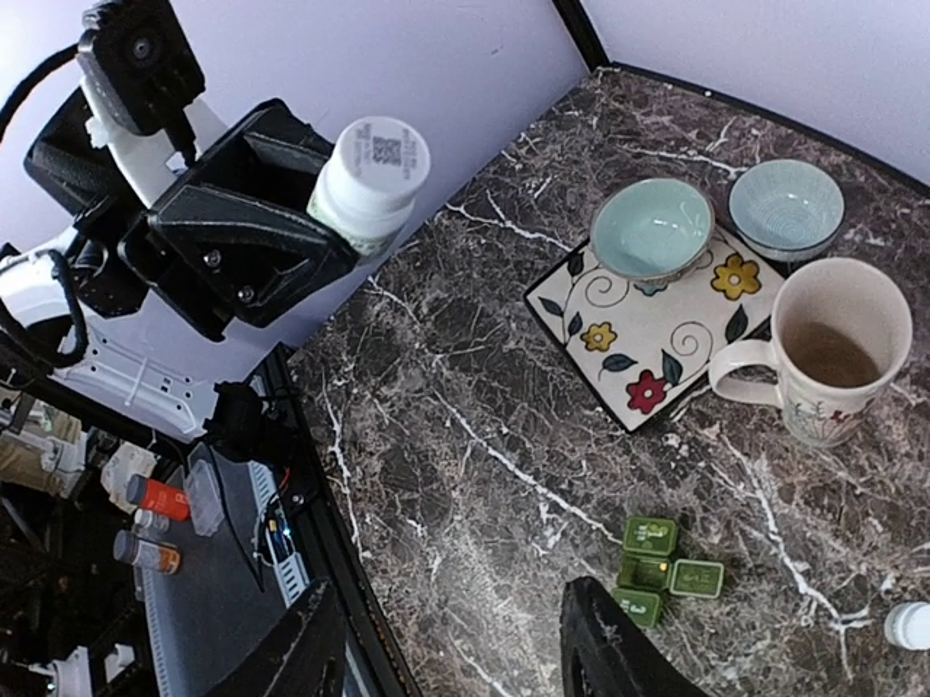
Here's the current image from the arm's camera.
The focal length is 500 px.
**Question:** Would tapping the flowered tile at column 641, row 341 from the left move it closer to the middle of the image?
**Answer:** no

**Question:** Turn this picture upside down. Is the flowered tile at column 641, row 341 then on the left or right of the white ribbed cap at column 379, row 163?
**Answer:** left

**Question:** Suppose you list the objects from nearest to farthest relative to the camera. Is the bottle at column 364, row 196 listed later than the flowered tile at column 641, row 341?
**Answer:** no

